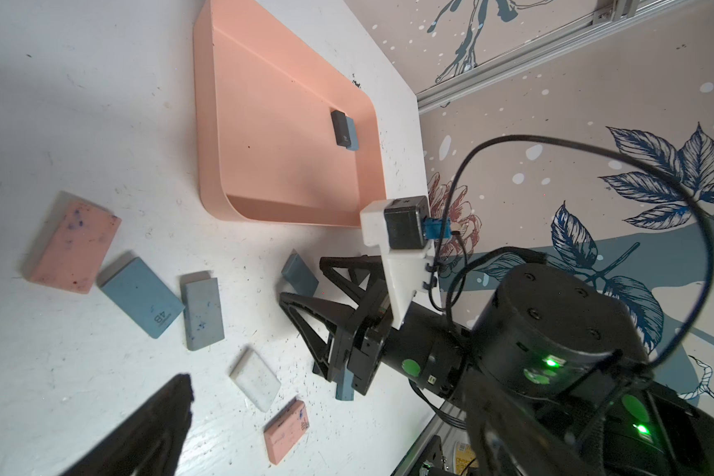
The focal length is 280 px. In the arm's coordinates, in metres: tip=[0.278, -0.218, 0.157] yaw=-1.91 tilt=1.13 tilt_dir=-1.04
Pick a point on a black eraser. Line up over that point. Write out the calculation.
Black eraser: at (337, 115)
Where the gripper would land: (144, 355)
Offset right in the picture ≈ 0.189 m
Offset up in the picture ≈ 0.273 m
Picture right, in the arm's axes = (cos(yaw), sin(yaw)) = (cos(-1.91), sin(-1.91)) = (-0.333, -0.943)
Picture up, in the arm's axes = (-sin(yaw), cos(yaw)) = (0.943, -0.333)
Move = offset right × picture right + offset up × picture up = 0.189 × (-0.333, -0.943) + 0.273 × (0.943, -0.333) = (0.195, -0.269) m
Target = tip + move = (0.278, -0.218) + (0.195, -0.269) = (0.473, -0.487) m
Distance to move = √(0.195² + (-0.269)²) = 0.332 m
Lined up to begin with (within 0.02 m)? 0.332 ≥ 0.02, so no
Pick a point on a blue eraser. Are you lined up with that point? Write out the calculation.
Blue eraser: at (139, 292)
Where the gripper would land: (144, 355)
Offset right in the picture ≈ -0.013 m
Offset up in the picture ≈ 0.036 m
Picture right, in the arm's axes = (cos(yaw), sin(yaw)) = (cos(-1.91), sin(-1.91)) = (-0.333, -0.943)
Picture up, in the arm's axes = (-sin(yaw), cos(yaw)) = (0.943, -0.333)
Move = offset right × picture right + offset up × picture up = -0.013 × (-0.333, -0.943) + 0.036 × (0.943, -0.333) = (0.038, 0.000) m
Target = tip + move = (0.278, -0.218) + (0.038, 0.000) = (0.316, -0.218) m
Distance to move = √(0.038² + 0.000²) = 0.038 m
Lined up (within 0.02 m)? 0.038 ≥ 0.02, so no
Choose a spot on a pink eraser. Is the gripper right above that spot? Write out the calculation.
Pink eraser: at (73, 256)
Where the gripper would land: (144, 355)
Offset right in the picture ≈ -0.048 m
Offset up in the picture ≈ 0.051 m
Picture right, in the arm's axes = (cos(yaw), sin(yaw)) = (cos(-1.91), sin(-1.91)) = (-0.333, -0.943)
Picture up, in the arm's axes = (-sin(yaw), cos(yaw)) = (0.943, -0.333)
Move = offset right × picture right + offset up × picture up = -0.048 × (-0.333, -0.943) + 0.051 × (0.943, -0.333) = (0.064, 0.028) m
Target = tip + move = (0.278, -0.218) + (0.064, 0.028) = (0.342, -0.190) m
Distance to move = √(0.064² + 0.028²) = 0.070 m
Lined up (within 0.02 m)? 0.070 ≥ 0.02, so no
